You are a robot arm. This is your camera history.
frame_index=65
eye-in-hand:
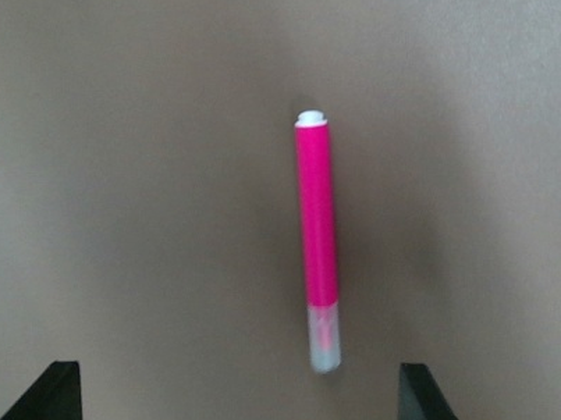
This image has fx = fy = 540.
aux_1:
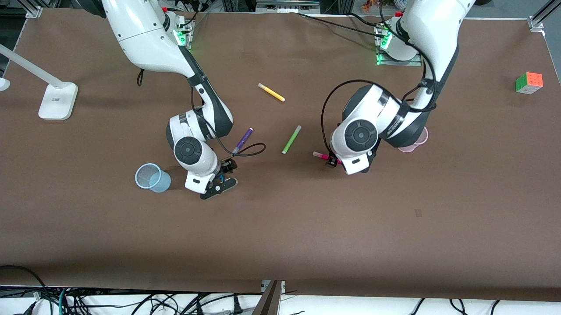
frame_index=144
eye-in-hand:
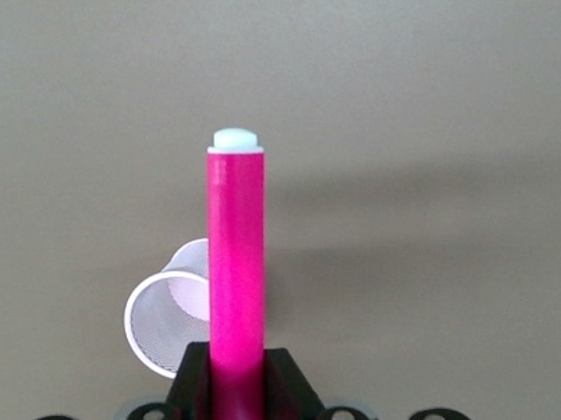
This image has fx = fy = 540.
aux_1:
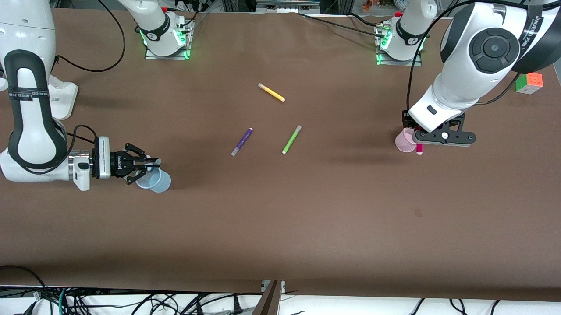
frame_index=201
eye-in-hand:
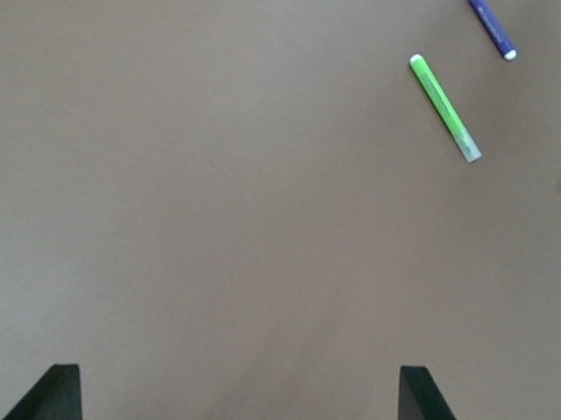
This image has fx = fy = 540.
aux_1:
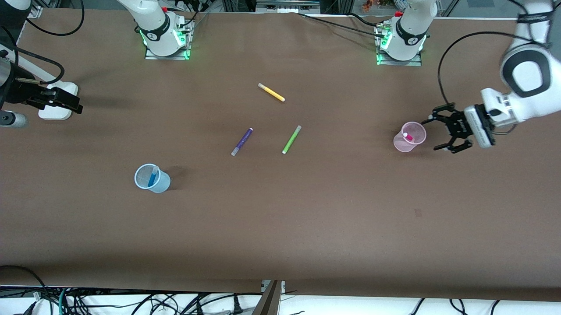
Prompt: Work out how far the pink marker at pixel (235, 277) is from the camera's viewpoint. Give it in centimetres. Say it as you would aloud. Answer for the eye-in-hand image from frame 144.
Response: Fourteen centimetres.

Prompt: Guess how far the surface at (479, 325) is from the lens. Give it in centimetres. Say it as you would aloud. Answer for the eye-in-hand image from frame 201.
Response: Forty-eight centimetres.

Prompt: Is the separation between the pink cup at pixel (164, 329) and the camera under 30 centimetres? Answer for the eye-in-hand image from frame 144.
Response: No.

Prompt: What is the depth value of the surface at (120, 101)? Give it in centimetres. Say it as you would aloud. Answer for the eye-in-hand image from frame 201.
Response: Forty-three centimetres.

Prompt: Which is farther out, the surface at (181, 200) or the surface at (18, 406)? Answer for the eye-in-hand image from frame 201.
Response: The surface at (181, 200).

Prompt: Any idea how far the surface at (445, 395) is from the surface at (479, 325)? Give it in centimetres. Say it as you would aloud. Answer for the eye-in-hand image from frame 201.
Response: Seven centimetres.

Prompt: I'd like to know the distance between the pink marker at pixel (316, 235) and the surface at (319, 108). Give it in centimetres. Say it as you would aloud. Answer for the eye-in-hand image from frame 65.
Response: Six centimetres.

